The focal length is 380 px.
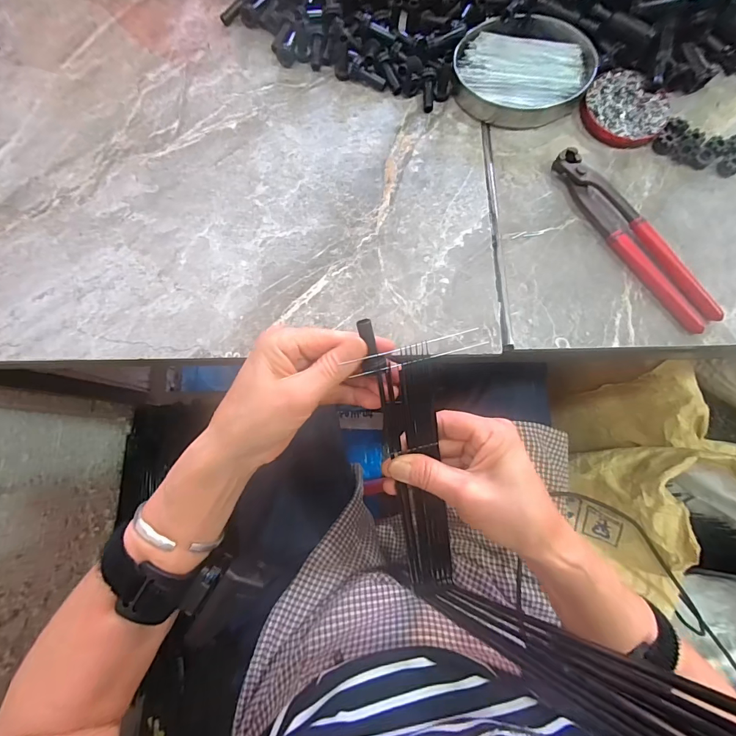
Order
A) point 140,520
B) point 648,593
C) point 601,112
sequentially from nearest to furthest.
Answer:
point 140,520 < point 601,112 < point 648,593

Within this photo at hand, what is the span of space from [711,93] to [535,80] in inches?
7.32

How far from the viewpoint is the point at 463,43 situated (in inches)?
14.62

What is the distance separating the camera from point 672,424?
1.569 ft

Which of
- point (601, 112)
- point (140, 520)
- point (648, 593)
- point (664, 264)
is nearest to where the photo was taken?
point (140, 520)

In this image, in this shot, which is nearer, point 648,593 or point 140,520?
point 140,520

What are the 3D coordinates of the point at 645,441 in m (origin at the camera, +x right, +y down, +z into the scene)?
(0.377, 0.100, 0.517)

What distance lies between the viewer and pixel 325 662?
335 mm

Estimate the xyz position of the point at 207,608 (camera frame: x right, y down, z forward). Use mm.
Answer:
(-112, 168, 267)

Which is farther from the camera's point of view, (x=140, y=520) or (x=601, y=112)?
(x=601, y=112)

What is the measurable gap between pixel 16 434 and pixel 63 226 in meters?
0.440

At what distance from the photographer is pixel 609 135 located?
1.204 feet

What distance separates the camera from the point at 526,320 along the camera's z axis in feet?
1.104

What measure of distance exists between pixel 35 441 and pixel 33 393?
8.1cm

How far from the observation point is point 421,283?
1.126 feet

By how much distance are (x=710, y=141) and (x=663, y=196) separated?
69 millimetres

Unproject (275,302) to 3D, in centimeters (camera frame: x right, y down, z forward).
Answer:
(-8.4, -6.0, 33.9)

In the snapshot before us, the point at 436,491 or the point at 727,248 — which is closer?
the point at 436,491

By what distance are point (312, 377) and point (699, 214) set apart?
396 mm

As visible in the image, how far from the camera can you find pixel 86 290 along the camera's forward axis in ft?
1.112

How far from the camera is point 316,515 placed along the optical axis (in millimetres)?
461

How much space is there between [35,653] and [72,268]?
0.972 feet

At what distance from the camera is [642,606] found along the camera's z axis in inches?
10.61
